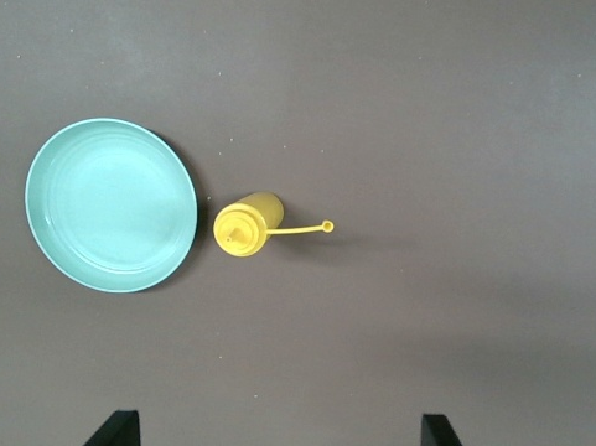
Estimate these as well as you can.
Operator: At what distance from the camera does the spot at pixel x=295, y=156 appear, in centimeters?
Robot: Roughly 54.7 cm.
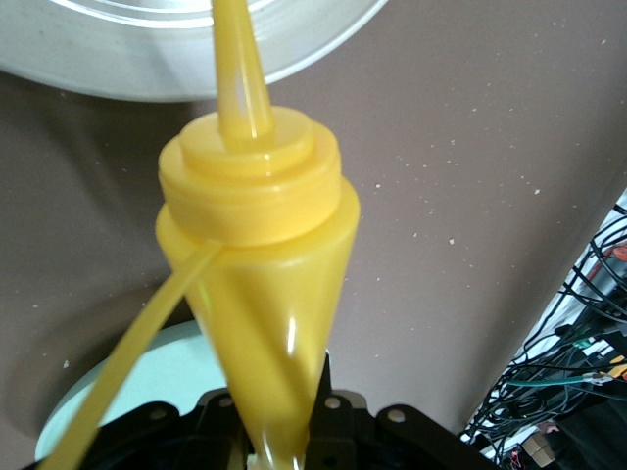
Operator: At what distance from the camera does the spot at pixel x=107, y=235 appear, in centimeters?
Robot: Roughly 17.7 cm.
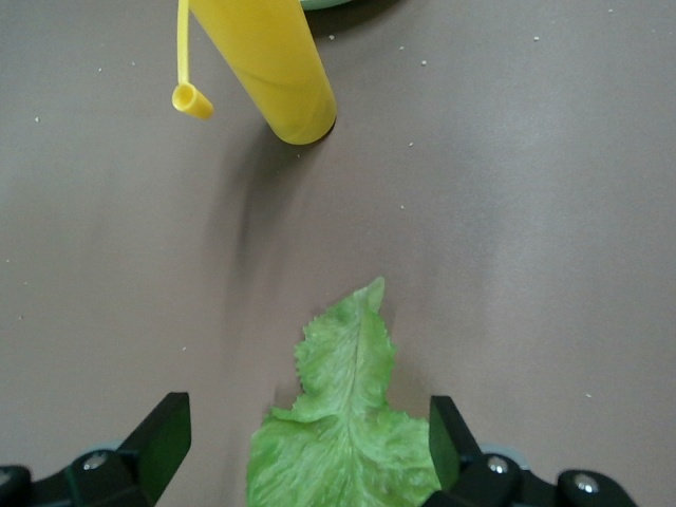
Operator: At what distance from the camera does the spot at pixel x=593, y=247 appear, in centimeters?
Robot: Roughly 22.6 cm.
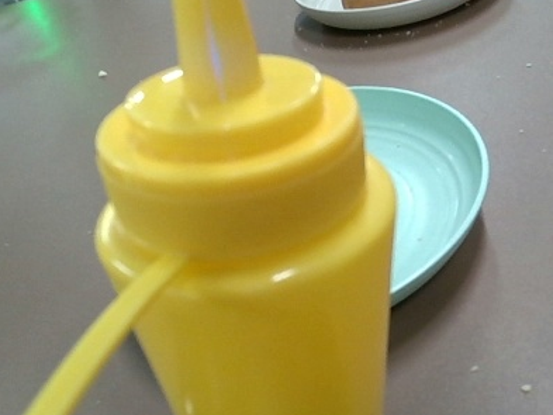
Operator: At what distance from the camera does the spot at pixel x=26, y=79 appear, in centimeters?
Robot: Roughly 63.1 cm.
